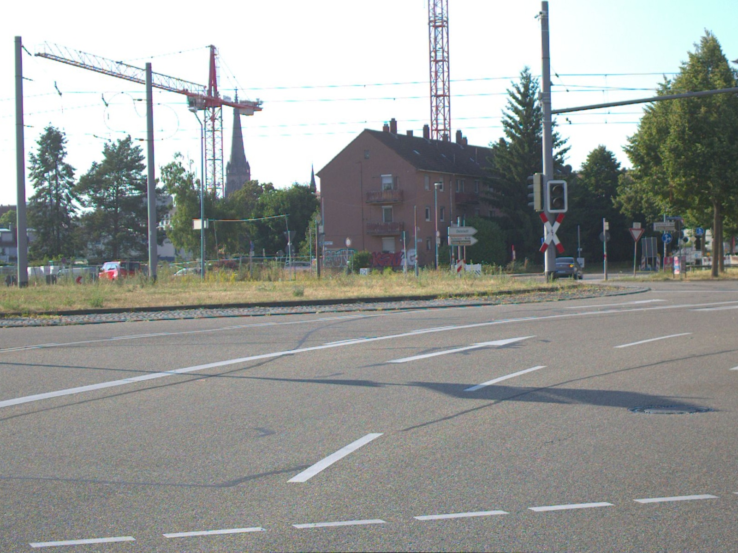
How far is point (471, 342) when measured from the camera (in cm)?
2334

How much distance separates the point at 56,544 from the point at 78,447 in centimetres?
406

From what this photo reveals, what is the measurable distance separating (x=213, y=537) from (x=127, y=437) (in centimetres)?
466

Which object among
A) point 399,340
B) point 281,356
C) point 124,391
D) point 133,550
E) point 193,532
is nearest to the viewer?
point 133,550

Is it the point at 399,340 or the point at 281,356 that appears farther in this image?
the point at 399,340

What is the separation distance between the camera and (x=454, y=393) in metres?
16.2

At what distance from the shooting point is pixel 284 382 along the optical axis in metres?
17.6

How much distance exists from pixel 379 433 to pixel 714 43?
69936mm

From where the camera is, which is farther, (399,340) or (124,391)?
(399,340)

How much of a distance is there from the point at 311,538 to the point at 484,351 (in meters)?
13.2

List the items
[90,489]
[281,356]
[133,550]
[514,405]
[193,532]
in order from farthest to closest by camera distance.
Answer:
[281,356]
[514,405]
[90,489]
[193,532]
[133,550]

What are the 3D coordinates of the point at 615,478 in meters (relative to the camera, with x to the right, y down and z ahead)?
(1.62, 1.32, 10.39)

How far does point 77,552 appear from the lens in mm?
7896

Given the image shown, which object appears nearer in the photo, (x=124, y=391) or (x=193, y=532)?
(x=193, y=532)

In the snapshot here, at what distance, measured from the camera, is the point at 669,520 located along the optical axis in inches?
347

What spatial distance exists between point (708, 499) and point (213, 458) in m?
3.74

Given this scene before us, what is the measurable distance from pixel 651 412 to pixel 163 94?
48961mm

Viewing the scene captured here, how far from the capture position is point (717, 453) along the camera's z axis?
11543 mm

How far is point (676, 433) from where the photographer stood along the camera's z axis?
12.7m

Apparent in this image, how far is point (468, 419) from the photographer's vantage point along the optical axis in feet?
45.7

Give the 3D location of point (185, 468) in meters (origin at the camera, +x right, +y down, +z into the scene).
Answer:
(-1.26, 1.31, 10.90)

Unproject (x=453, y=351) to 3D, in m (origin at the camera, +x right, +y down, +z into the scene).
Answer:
(1.15, 1.02, 21.49)

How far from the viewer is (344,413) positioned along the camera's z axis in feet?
47.8
